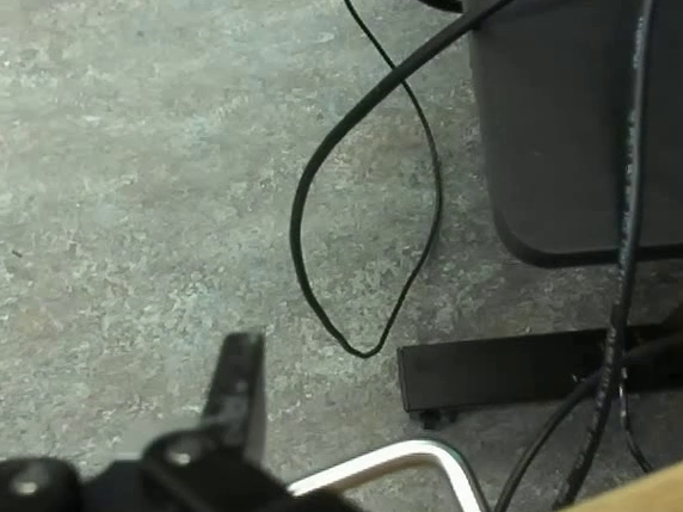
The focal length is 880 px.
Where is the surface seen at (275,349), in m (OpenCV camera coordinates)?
(-0.078, 0.109, 1.029)

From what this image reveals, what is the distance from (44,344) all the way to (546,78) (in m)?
0.89

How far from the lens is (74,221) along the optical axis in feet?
3.65

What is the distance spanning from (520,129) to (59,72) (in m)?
1.03

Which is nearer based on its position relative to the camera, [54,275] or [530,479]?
[530,479]

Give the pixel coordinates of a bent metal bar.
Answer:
(414, 450)

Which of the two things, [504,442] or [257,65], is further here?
[257,65]

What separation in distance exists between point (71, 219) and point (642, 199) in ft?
3.12

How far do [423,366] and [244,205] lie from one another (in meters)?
0.32

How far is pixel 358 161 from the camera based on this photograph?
3.619 ft

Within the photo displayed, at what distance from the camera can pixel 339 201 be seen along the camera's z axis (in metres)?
1.09

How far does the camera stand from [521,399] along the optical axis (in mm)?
935

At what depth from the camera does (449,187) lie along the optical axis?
108.3 centimetres

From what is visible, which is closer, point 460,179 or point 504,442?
point 504,442

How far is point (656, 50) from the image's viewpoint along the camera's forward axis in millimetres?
291

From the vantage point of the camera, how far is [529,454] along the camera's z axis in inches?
36.81

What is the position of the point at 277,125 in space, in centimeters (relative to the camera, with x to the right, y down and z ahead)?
(-8.3, -16.9, 113.4)

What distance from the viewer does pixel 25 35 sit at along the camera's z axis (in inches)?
48.08
